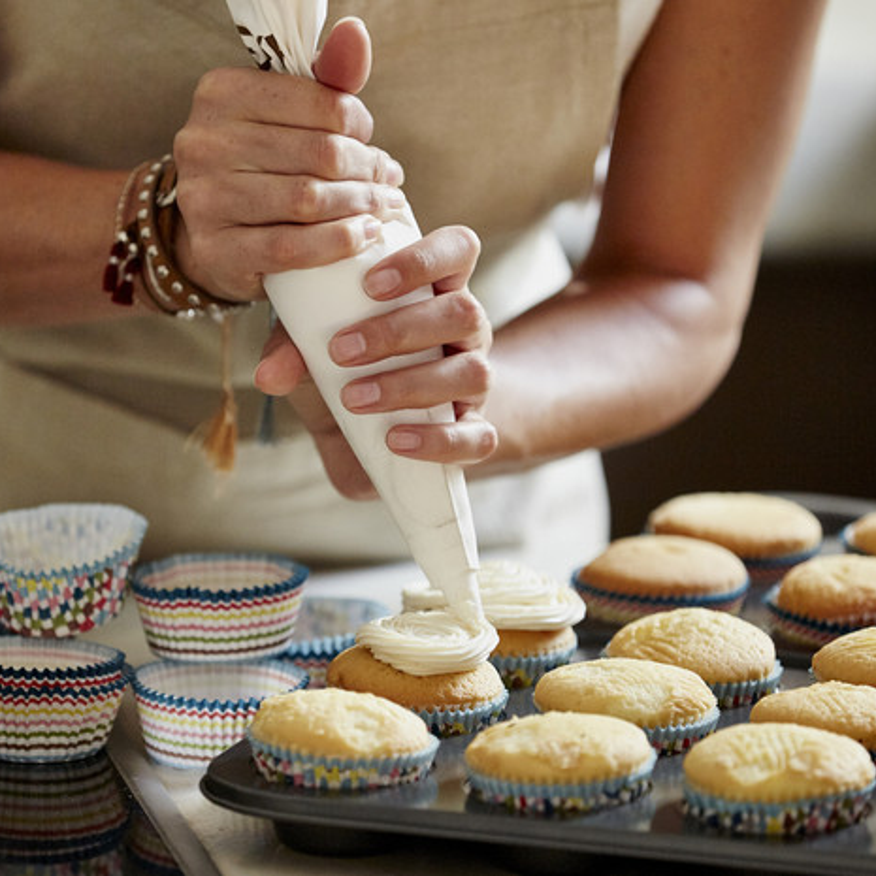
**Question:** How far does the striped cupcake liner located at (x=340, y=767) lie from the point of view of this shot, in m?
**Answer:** 1.029 meters

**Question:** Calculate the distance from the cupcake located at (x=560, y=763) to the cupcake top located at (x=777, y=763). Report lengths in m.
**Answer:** 0.079 meters

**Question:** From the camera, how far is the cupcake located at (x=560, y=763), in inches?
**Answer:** 39.6 inches

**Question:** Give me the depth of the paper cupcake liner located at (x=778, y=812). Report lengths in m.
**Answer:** 0.991 meters

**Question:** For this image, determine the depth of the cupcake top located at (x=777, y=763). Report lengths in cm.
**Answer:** 99.9 centimeters

